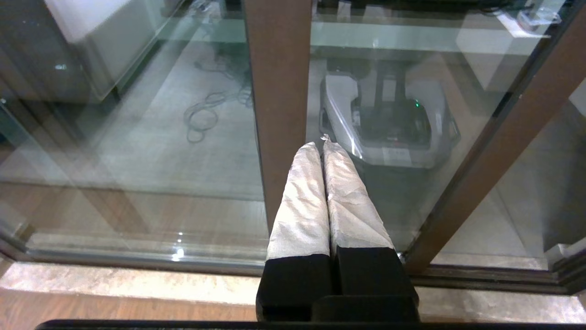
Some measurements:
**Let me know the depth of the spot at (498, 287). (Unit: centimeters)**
71.3

